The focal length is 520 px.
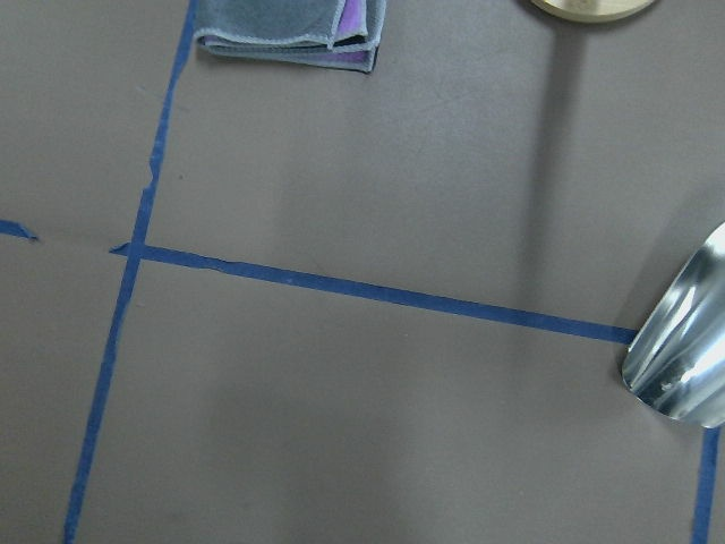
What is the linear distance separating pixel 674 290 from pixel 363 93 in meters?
0.242

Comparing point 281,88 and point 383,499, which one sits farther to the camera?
point 281,88

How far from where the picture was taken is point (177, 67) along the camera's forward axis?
386 millimetres

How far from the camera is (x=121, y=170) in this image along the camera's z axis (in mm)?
380

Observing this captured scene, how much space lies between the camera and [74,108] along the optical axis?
38.8 cm

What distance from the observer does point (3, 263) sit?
0.378 m

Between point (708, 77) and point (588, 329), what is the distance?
19.5 cm

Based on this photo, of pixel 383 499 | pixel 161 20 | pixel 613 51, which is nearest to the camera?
pixel 383 499

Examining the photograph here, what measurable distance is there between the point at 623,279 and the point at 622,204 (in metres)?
0.051

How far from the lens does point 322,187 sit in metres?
0.369

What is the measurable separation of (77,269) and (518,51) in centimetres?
35.0

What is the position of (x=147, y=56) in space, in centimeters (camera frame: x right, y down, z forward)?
(-16.1, -15.9, 38.9)

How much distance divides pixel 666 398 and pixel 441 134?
0.226m

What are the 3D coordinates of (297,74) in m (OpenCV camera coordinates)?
(-0.048, -0.142, 0.380)

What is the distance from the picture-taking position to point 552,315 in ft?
1.145

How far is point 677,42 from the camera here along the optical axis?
36.4cm

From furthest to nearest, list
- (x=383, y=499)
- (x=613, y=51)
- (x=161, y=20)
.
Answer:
(x=161, y=20), (x=613, y=51), (x=383, y=499)

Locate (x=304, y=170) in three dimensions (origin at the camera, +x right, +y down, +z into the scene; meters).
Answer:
(-0.042, -0.071, 0.371)

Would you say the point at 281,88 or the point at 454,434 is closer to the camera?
the point at 454,434

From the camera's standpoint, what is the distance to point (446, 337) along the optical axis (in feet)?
1.155

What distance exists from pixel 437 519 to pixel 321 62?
322mm

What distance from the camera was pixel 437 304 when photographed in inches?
13.96

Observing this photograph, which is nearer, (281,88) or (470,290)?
(470,290)
